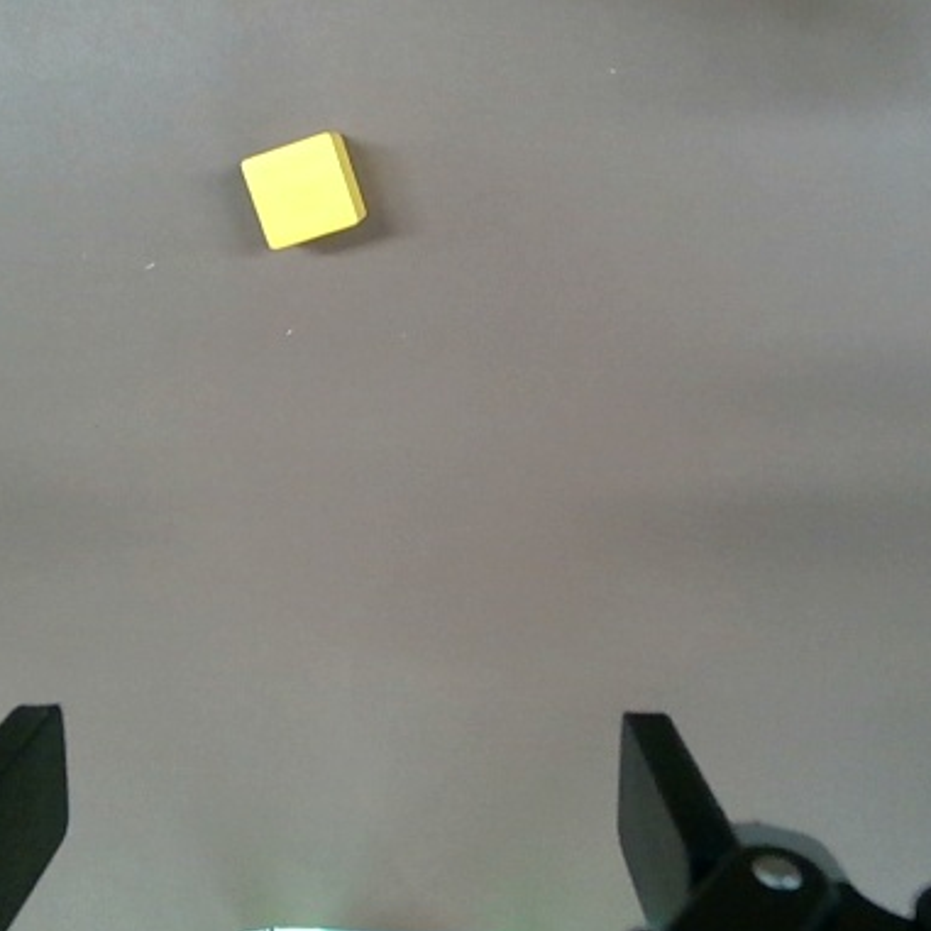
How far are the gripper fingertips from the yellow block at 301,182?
I estimate 373 millimetres.
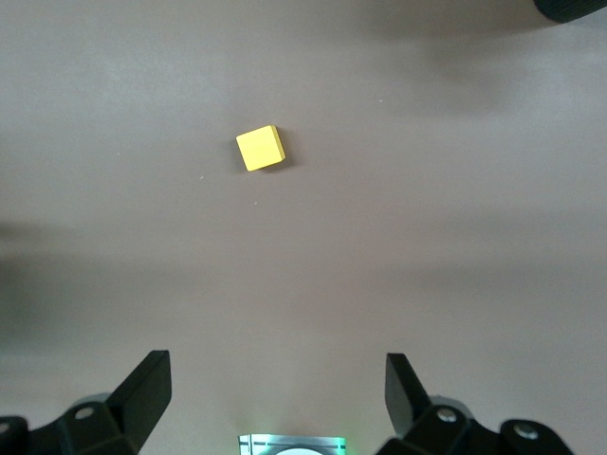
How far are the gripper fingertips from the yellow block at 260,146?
I estimate 374 millimetres.
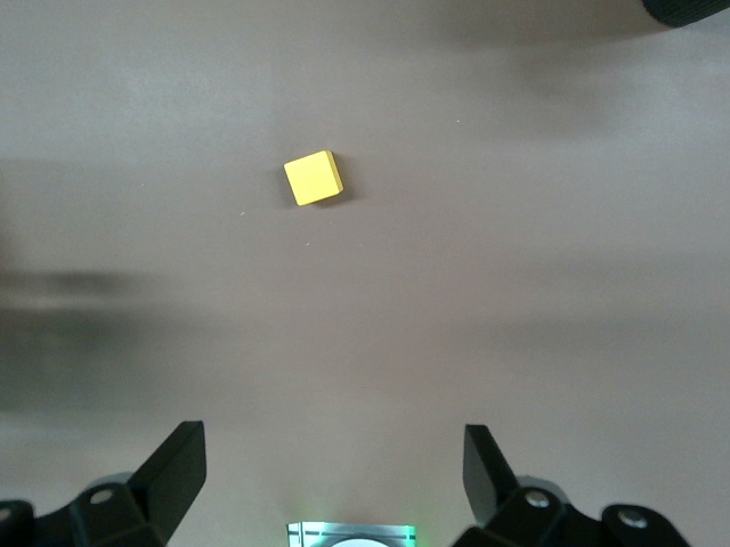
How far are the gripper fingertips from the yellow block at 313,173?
I estimate 375 millimetres.
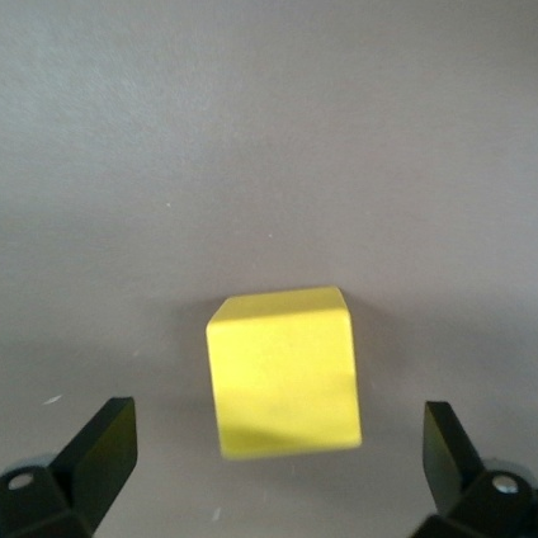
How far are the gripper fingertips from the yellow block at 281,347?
I estimate 22 millimetres.
